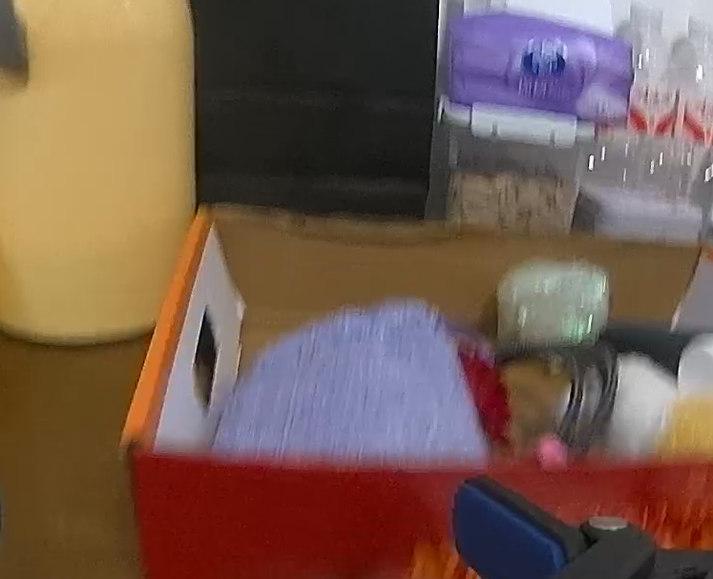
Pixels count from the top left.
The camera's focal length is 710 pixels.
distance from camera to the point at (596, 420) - 0.287 m
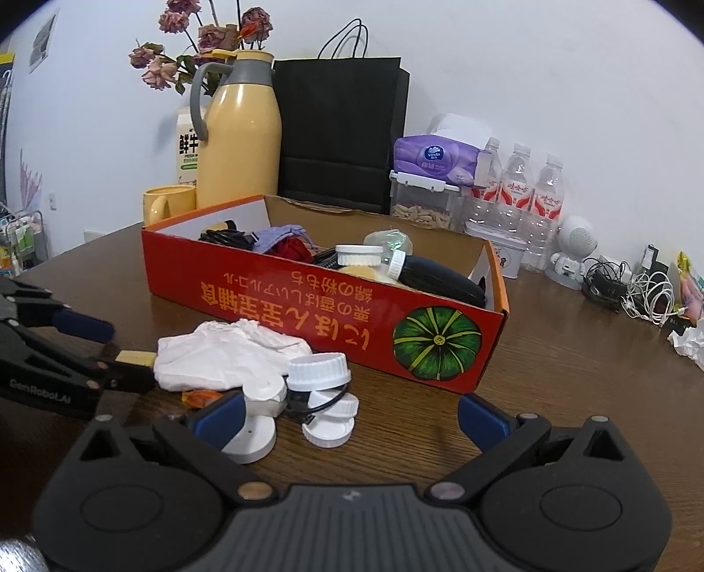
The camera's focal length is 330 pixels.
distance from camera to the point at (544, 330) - 0.345 m
